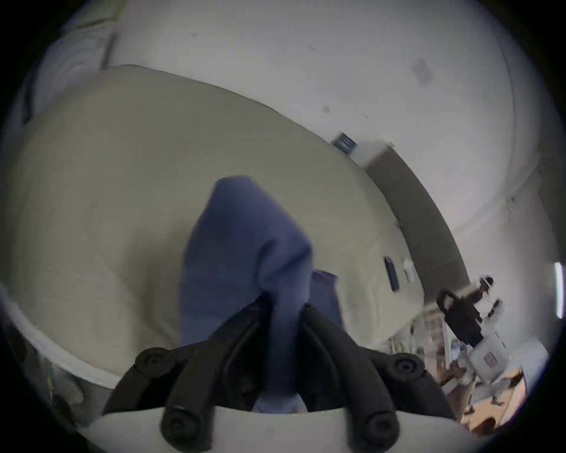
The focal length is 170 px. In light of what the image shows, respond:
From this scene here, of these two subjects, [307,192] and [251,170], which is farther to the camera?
[307,192]

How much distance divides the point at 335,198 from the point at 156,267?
576 mm

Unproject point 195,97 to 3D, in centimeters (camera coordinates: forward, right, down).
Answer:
(47.7, -35.3, -52.4)

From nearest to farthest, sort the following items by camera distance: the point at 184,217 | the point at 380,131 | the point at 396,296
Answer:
1. the point at 184,217
2. the point at 396,296
3. the point at 380,131

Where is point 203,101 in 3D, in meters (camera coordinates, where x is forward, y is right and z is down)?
(0.490, -0.315, -0.501)

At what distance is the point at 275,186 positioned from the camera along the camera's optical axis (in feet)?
1.410

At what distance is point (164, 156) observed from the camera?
27.4 cm

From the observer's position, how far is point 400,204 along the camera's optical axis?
89.8 centimetres

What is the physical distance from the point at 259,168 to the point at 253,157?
4.7cm

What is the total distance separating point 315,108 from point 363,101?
353 millimetres

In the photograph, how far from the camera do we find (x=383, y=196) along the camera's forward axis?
1.014 meters

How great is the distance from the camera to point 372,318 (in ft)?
1.297

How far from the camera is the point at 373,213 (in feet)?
2.525

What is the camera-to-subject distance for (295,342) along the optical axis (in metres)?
0.079

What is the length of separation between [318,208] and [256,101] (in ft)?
2.633

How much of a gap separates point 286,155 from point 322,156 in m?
0.306

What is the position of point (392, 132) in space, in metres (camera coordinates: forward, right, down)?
(1.028, 0.883, -0.766)

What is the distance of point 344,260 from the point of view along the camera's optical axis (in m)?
0.441

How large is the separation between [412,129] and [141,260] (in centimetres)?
174.7

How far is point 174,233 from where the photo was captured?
22.6cm

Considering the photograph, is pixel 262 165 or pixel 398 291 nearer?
pixel 262 165

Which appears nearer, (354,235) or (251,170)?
(251,170)

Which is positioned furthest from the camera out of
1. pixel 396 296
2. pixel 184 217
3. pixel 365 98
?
pixel 365 98
